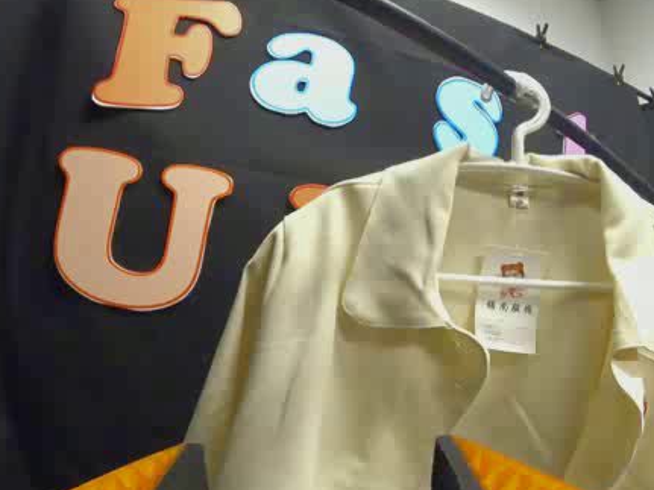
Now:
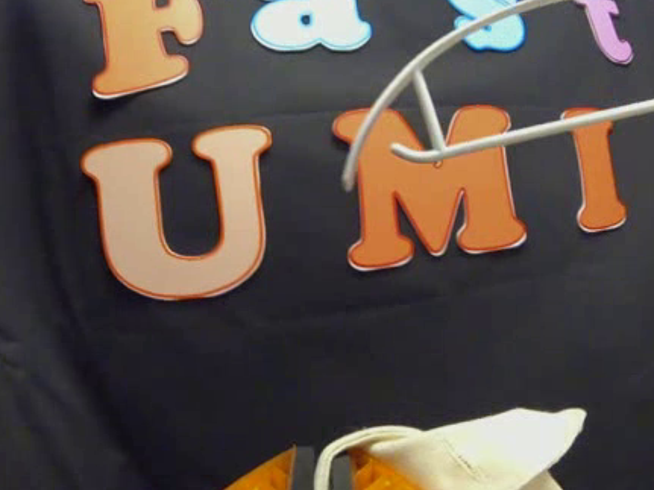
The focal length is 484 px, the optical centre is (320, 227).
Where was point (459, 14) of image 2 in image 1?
[441, 118]
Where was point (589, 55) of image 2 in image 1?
hidden
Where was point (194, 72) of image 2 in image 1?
[186, 105]
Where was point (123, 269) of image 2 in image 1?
[65, 262]
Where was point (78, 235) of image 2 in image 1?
[35, 219]
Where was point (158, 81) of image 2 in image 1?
[152, 104]
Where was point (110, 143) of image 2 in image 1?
[91, 147]
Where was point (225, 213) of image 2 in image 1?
[171, 242]
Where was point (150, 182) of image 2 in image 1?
[114, 194]
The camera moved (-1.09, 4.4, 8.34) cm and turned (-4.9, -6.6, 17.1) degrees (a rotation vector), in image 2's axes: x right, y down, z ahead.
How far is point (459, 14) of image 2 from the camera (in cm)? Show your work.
Same point in image 1: (441, 118)
Lens distortion: too large to triangulate
Depth: about 85.1 cm
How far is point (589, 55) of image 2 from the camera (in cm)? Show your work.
Same point in image 1: hidden, so can't triangulate
Depth: about 84.2 cm
